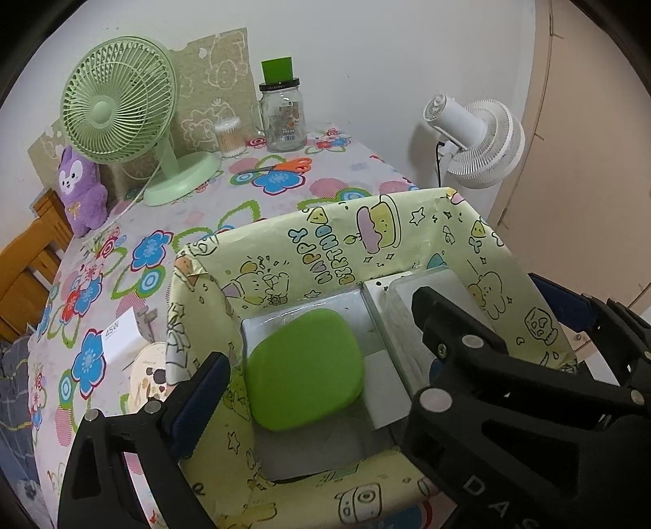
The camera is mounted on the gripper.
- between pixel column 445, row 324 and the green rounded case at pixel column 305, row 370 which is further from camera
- The green rounded case at pixel column 305, row 370
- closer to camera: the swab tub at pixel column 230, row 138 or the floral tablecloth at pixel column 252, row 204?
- The floral tablecloth
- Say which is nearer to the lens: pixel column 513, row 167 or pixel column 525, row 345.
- Pixel column 525, row 345
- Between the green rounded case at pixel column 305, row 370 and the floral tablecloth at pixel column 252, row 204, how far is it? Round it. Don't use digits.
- Twenty-six centimetres
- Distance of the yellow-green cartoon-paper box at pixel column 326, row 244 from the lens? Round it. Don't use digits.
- Sixteen centimetres
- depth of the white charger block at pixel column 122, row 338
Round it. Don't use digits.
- Eighteen centimetres
